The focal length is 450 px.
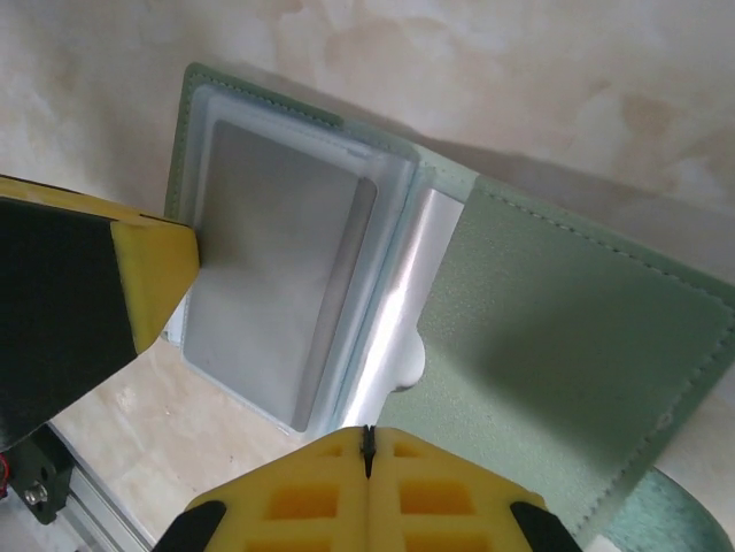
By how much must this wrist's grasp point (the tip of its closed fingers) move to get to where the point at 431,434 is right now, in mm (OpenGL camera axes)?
(16, -5, -26)

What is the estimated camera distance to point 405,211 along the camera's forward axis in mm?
119

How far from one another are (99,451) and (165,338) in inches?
4.38

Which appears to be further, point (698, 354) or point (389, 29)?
point (389, 29)

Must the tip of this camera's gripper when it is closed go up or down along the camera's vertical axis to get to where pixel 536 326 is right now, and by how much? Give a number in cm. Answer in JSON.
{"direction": "up", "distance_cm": 2.6}

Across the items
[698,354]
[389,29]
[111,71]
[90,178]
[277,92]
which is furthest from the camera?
[90,178]

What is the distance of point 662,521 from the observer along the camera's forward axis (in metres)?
0.098

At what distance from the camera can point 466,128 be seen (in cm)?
10.9

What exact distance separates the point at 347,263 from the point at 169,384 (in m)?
0.119

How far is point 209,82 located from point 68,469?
0.250 m

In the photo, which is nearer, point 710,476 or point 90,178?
point 710,476

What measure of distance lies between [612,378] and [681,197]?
0.040m

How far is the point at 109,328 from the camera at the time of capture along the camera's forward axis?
0.109 metres

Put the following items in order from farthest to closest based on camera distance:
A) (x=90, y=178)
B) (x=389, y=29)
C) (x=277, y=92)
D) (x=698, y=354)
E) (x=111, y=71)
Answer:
1. (x=90, y=178)
2. (x=111, y=71)
3. (x=277, y=92)
4. (x=389, y=29)
5. (x=698, y=354)

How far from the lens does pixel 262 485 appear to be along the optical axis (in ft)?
0.224

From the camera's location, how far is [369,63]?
0.383 ft

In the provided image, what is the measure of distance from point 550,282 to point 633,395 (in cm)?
2.8

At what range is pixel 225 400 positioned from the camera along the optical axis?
0.181m

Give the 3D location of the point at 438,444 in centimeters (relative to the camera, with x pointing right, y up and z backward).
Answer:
(1.9, -4.3, -11.9)

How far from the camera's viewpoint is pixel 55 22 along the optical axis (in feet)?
0.567

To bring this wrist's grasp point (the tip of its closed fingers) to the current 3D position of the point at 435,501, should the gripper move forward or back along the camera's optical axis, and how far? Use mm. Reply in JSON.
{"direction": "back", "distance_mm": 22}

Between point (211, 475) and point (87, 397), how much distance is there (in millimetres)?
91

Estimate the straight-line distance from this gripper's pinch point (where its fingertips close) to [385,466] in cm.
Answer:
2.1

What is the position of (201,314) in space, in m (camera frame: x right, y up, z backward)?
(-0.056, -0.011, -0.152)

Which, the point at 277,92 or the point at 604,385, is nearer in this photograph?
the point at 604,385

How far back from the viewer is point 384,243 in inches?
4.82

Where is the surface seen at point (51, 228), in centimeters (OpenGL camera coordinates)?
(-6.7, 1.1, -9.5)
